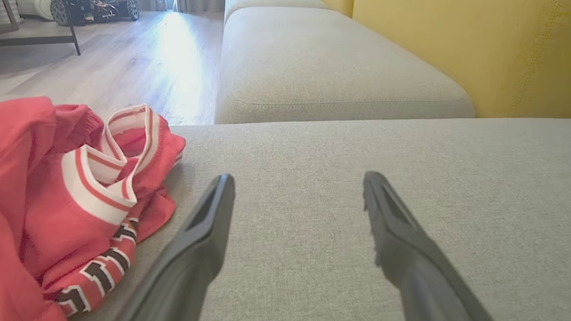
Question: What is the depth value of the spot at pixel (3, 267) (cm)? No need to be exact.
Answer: 17cm

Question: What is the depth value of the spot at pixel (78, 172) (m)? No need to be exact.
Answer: 0.23m

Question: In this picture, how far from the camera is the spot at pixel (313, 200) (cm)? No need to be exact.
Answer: 31cm

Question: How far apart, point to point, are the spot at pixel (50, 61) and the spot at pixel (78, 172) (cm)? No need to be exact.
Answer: 212cm

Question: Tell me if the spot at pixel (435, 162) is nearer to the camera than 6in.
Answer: No

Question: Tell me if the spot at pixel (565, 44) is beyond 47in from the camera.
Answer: No

